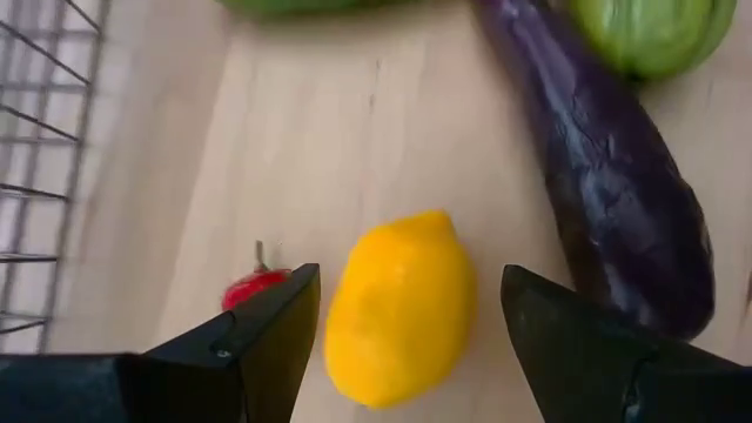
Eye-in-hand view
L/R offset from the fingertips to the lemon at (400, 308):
Left by 3 mm.
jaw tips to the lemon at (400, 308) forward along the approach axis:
12 mm.
